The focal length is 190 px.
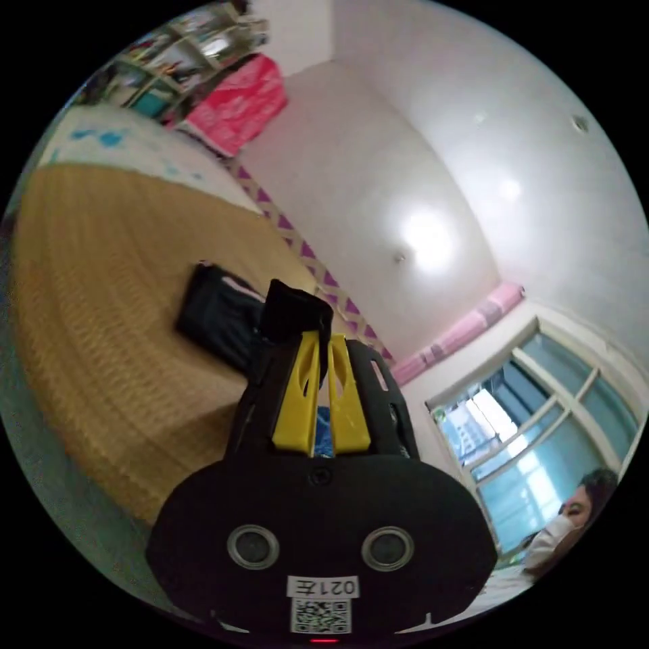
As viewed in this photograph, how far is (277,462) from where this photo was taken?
4.9 cm

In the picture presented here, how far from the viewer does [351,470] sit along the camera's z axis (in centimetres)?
4.8

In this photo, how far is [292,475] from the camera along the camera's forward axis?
46 mm

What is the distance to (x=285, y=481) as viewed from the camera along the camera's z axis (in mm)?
44

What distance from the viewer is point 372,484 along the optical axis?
1.71 inches

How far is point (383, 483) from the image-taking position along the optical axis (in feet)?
0.14

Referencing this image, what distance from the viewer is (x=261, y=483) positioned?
43mm
